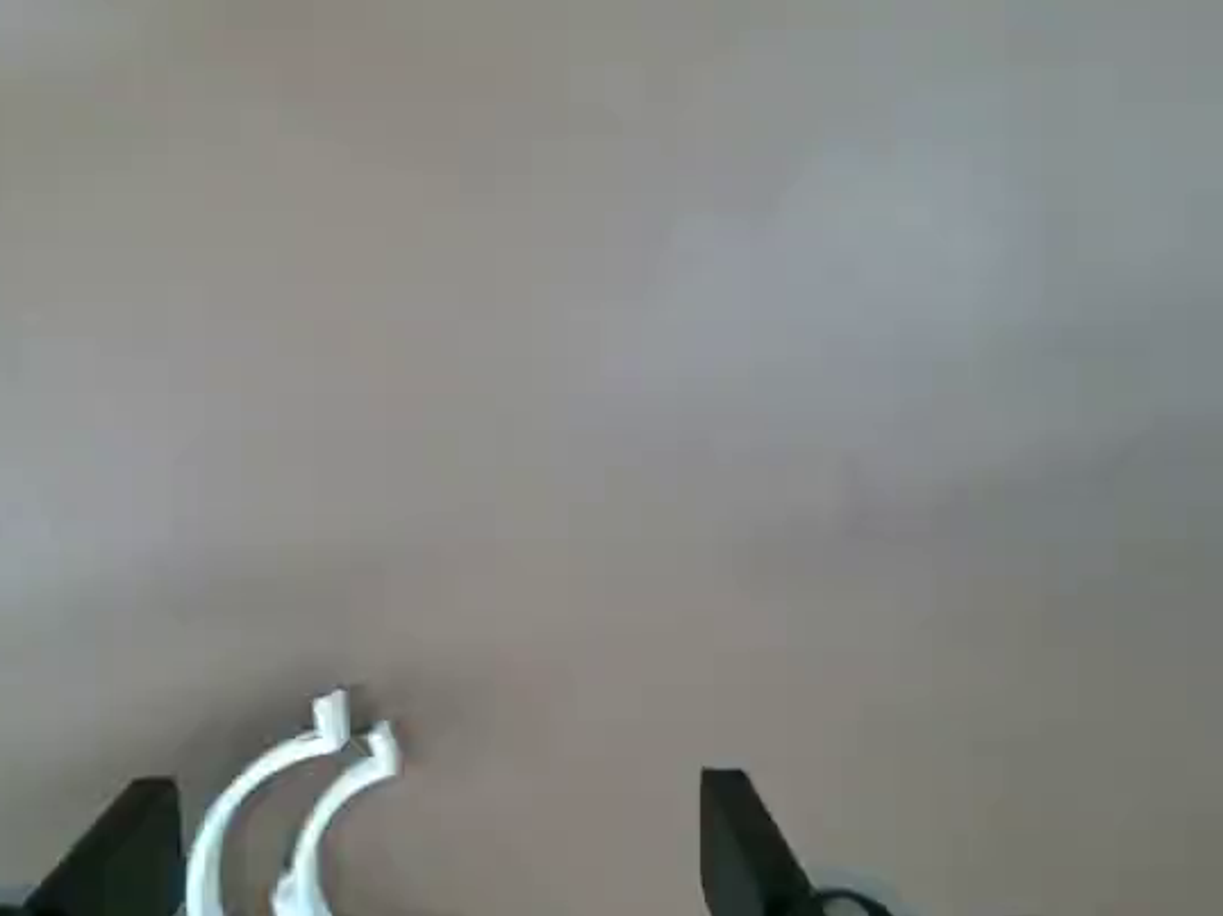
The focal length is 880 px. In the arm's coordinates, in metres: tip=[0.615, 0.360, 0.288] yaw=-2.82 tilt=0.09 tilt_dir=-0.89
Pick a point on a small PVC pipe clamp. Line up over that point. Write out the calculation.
Small PVC pipe clamp: pixel (301, 908)
Spot straight below the gripper: (501, 563)
Gap right in the image ≈ -0.100 m
Gap up in the image ≈ -0.170 m
Image right, in the arm's axes = (cos(yaw), sin(yaw)) = (cos(-2.82), sin(-2.82)) = (-0.949, -0.316)
Image up, in the arm's axes = (-sin(yaw), cos(yaw)) = (0.316, -0.949)
Move = gap right × image right + gap up × image up = -0.100 × (-0.949, -0.316) + (-0.170) × (0.316, -0.949) = (0.041, 0.193) m
Target = tip + move = (0.615, 0.360) + (0.041, 0.193) = (0.656, 0.553) m
Distance to move = √(0.041² + 0.193²) = 0.197 m
Lined up already (within 0.02 m)? 0.197 ≥ 0.02, so no
